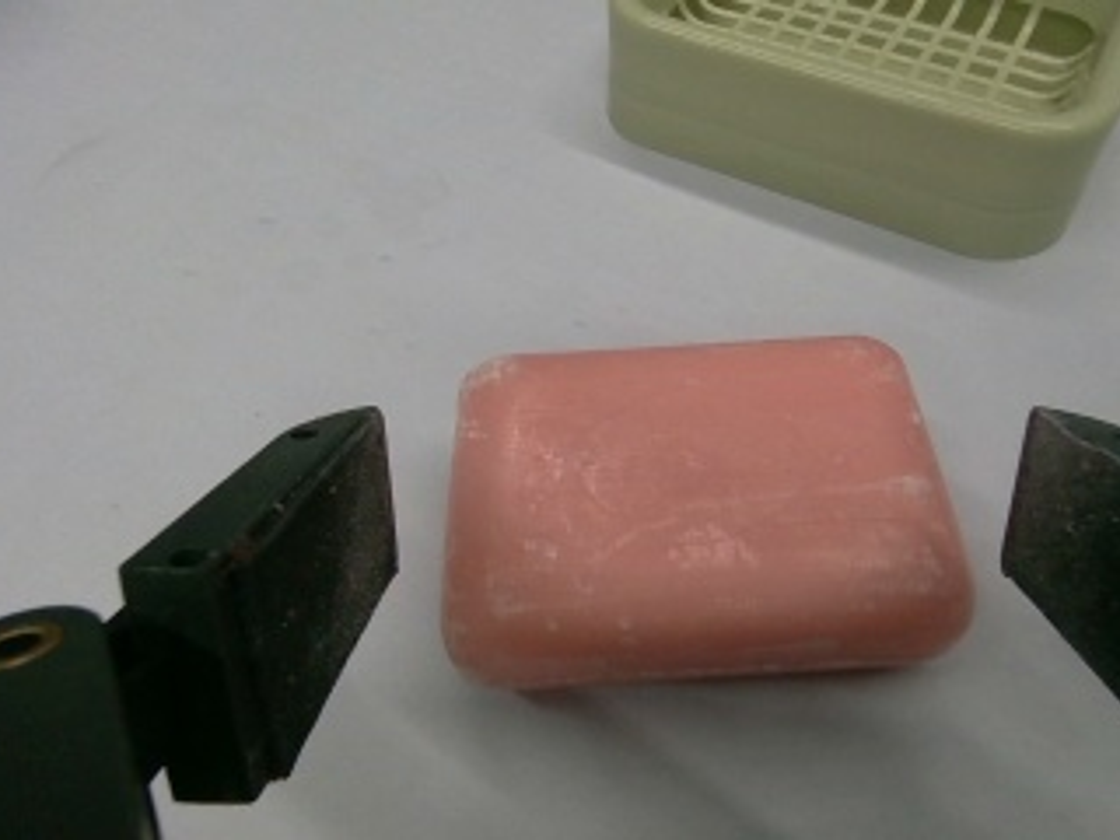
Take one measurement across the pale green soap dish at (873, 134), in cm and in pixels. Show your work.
Physical size ≈ 11.5 cm
Opposite edges: (614, 129), (1111, 129)
Size in the image = 1111 − 614 = 497 px
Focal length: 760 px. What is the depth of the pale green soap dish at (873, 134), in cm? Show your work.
Distance from the camera = focal length × physical size ÷ size in the image = 760 × 11.5 ÷ 497 = 17.6 cm
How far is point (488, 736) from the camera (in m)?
0.12
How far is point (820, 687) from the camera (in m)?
0.12
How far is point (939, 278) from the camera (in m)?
0.17
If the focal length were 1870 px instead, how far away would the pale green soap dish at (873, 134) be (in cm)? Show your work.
Distance from the camera = focal length × physical size ÷ size in the image = 1870 × 11.5 ÷ 497 = 43.3 cm
